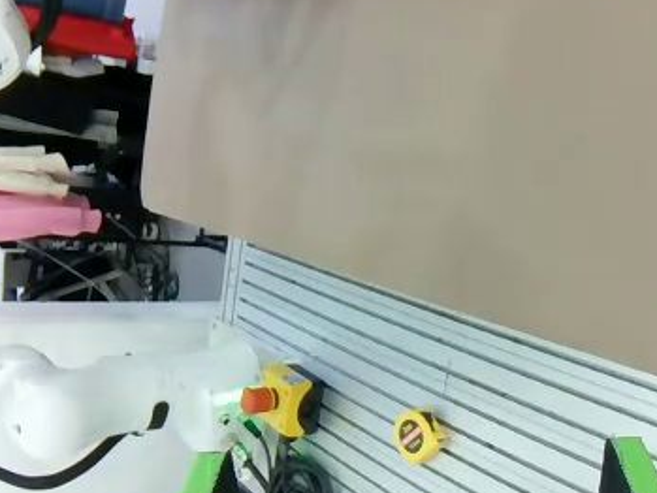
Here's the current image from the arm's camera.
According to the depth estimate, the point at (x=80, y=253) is 3.52 m from the camera.
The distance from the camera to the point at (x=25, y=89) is 1.72 m.
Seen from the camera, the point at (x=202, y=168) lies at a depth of 0.93 m.
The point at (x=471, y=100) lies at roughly 0.55 m from the camera.
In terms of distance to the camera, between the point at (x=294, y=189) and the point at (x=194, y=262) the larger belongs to the point at (x=194, y=262).
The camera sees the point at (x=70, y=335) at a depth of 1.94 m.
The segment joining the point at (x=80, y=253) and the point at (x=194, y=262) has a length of 0.84 m.
